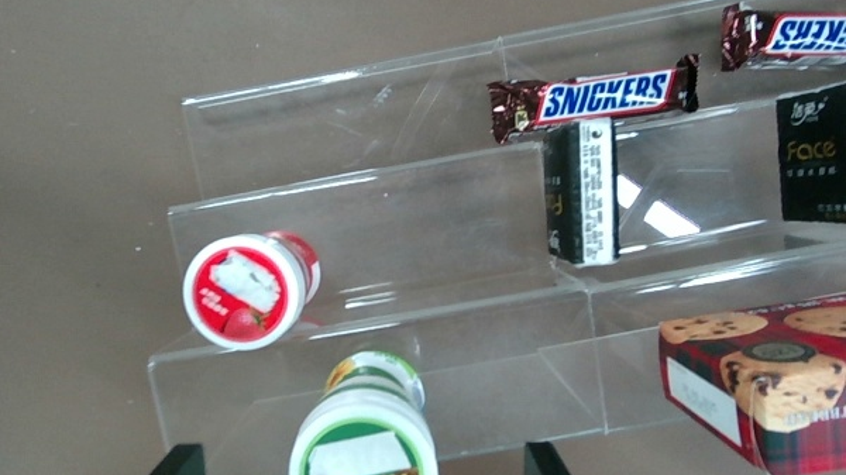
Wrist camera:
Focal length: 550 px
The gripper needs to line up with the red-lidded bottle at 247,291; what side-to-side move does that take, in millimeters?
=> 63 to the left
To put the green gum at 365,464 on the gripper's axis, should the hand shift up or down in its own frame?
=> down
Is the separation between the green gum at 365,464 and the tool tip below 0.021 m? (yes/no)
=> no
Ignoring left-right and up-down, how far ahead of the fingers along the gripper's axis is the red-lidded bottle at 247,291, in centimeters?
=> 10.2
